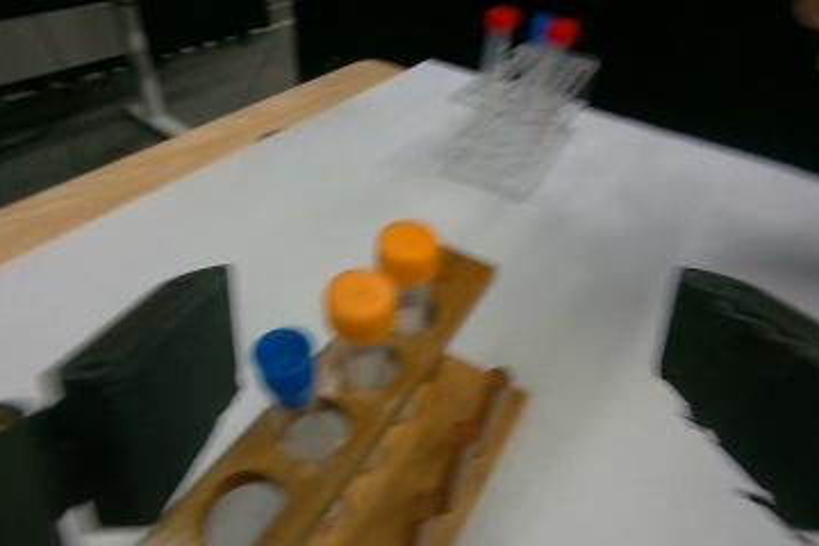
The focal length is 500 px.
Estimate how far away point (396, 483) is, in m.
0.214
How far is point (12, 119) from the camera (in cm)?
170.5
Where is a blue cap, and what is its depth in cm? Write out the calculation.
Position in the image: (283, 346)
Opposite edges: (273, 330), (306, 402)
Size in the image = sqrt((306 - 273)^2 + (402 - 330)^2) = 79 px
Physical size: about 2.1 cm
Distance = focal length * physical size / size in the image = 500 * 2.1 / 79 = 13.3 cm
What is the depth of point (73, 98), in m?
1.843
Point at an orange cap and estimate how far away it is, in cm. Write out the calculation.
Position in the image: (360, 292)
Opposite edges: (360, 269), (360, 342)
Size in the image = 342 - 269 = 73 px
Physical size: about 2.2 cm
Distance = focal length * physical size / size in the image = 500 * 2.2 / 73 = 15.1 cm
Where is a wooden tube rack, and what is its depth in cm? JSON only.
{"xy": [376, 499], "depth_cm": 20.8}
